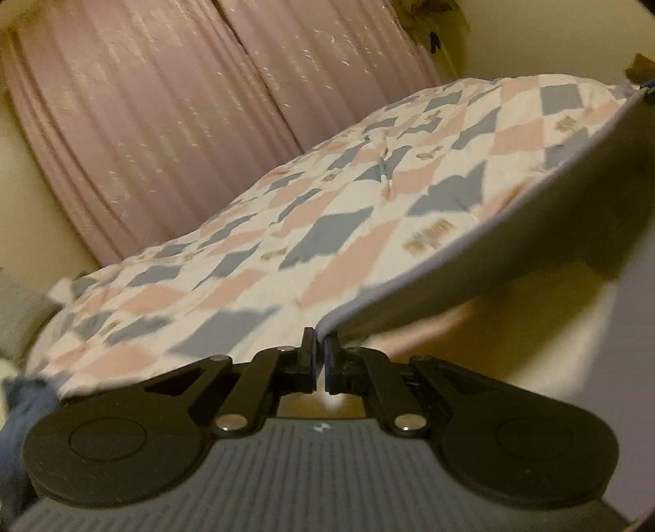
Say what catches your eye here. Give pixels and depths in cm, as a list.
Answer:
- bed (254, 246): 67.5 cm

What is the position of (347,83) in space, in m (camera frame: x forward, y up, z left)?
(1.633, 1.092, -0.162)

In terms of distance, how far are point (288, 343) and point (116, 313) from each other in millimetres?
541

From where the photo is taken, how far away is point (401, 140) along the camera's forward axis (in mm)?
796

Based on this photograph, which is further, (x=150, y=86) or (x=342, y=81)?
(x=342, y=81)

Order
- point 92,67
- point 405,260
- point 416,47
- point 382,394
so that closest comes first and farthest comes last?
point 382,394 < point 405,260 < point 92,67 < point 416,47

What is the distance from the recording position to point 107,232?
1502 mm

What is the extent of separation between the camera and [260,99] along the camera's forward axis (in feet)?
5.027

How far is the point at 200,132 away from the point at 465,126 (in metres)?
1.398

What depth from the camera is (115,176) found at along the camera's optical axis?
4.671 ft

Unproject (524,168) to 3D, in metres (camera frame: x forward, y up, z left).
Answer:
(0.412, 0.157, -0.340)

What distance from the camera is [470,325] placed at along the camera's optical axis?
9.08 inches

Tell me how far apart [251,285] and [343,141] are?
2.389 ft

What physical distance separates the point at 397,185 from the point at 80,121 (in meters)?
1.791

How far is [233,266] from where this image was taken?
0.637m

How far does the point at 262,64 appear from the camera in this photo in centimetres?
145.6

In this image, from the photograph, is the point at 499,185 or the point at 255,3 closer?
the point at 499,185

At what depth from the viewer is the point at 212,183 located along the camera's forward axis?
163.8 cm
